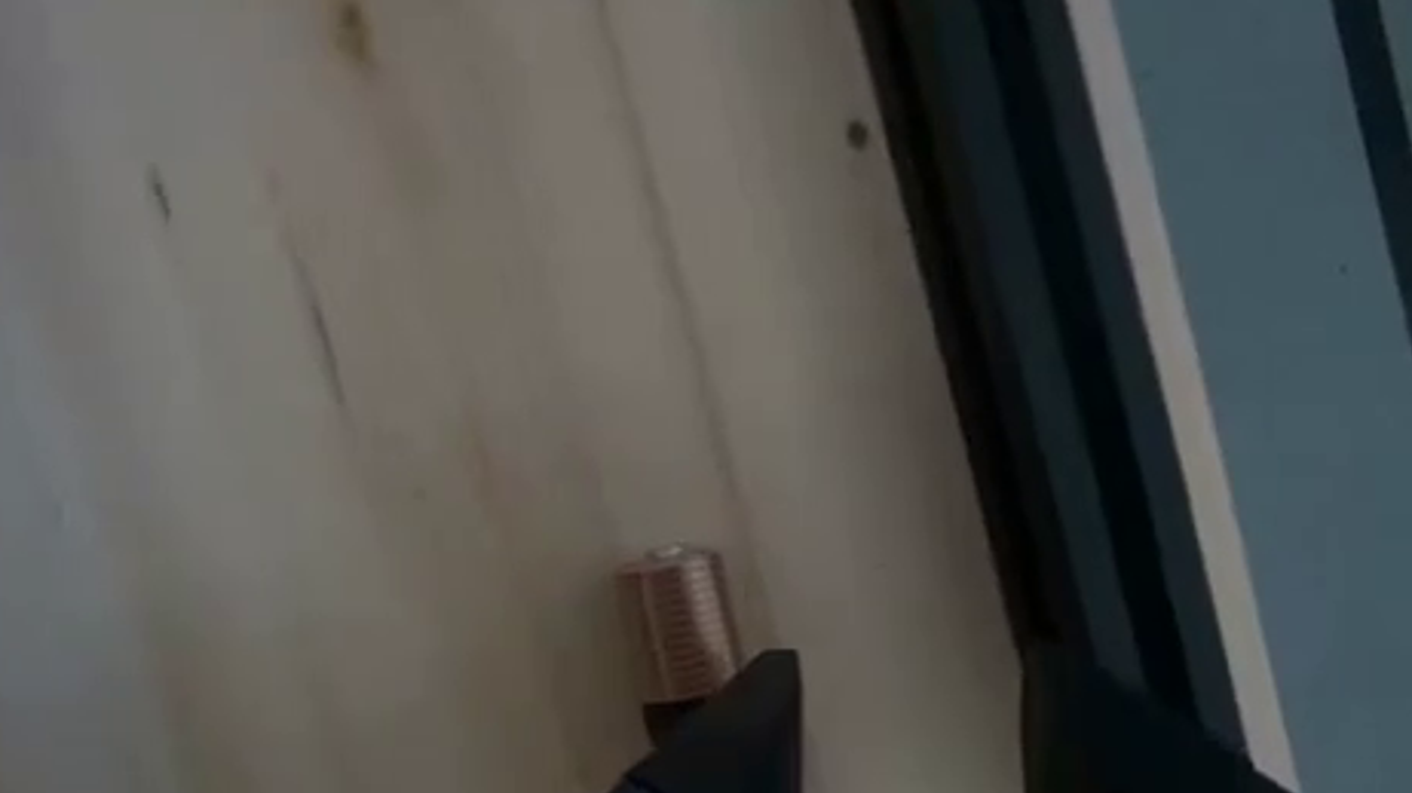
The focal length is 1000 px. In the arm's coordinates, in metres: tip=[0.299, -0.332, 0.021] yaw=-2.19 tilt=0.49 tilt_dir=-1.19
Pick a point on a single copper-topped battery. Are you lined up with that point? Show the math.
Single copper-topped battery: at (681, 626)
Going straight down, the gripper lands at: (822, 667)
Offset right in the picture ≈ -0.020 m
Offset up in the picture ≈ 0.005 m
Picture right, in the arm's axes = (cos(yaw), sin(yaw)) = (cos(-2.19), sin(-2.19)) = (-0.580, -0.814)
Picture up, in the arm's axes = (-sin(yaw), cos(yaw)) = (0.814, -0.580)
Move = offset right × picture right + offset up × picture up = -0.020 × (-0.580, -0.814) + 0.005 × (0.814, -0.580) = (0.016, 0.013) m
New position = tip + move = (0.299, -0.332) + (0.016, 0.013) = (0.315, -0.319) m
Distance to move = √(0.016² + 0.013²) = 0.021 m
Lined up (within 0.02 m)? 0.021 ≥ 0.02, so no
